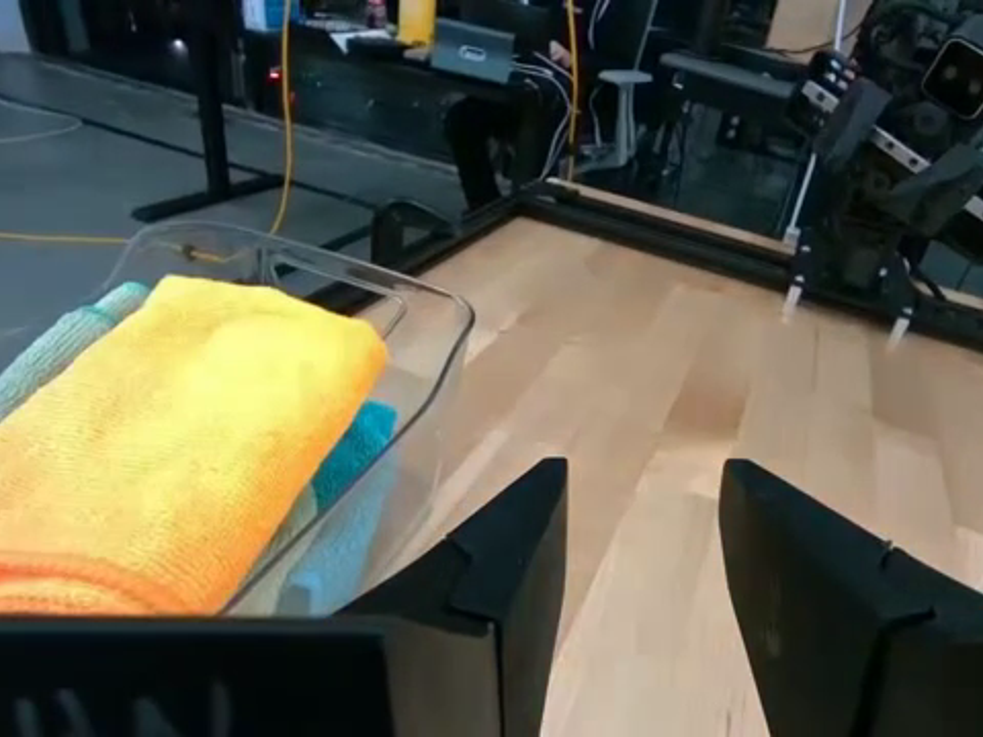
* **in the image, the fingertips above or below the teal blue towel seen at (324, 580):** above
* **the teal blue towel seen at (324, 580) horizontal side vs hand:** left
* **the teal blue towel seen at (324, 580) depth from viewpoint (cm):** 24.8
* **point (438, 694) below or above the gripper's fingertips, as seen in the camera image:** below
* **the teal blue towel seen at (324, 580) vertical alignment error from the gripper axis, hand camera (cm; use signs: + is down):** 10.2
